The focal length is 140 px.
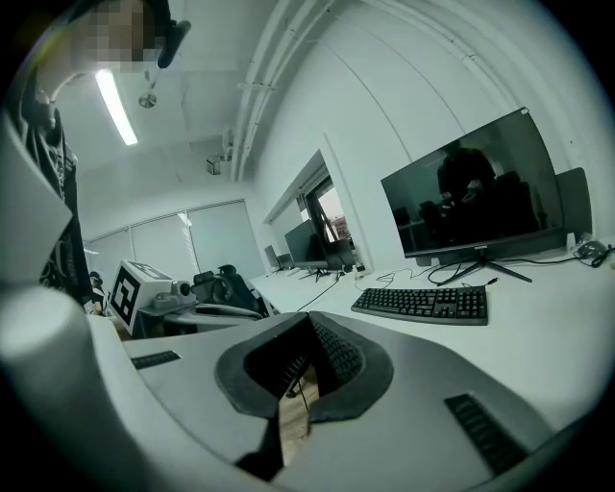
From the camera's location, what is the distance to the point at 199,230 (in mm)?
2438

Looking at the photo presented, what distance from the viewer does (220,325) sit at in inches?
4.48

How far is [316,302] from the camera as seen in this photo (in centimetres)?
73.8

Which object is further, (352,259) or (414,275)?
(352,259)

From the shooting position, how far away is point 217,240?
2.576m

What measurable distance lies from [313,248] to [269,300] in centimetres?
51.7

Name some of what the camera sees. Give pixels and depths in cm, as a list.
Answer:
- keyboard [423, 305]: 34.3 cm

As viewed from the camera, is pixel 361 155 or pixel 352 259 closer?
pixel 361 155

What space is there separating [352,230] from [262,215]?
2.345 metres

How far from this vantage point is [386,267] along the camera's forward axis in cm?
88.0

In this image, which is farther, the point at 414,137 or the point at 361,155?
the point at 361,155

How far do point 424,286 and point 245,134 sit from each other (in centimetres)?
260.7

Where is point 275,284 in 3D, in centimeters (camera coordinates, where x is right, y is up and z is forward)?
(-35.0, -46.7, 150.9)

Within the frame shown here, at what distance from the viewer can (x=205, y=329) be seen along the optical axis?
4.36 inches

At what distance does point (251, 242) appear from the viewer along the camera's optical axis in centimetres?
287.3

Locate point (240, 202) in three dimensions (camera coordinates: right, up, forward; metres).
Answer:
(-1.420, 0.827, 2.873)

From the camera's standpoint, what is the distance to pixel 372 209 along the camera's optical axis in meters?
0.893

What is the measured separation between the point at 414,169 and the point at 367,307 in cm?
54.4
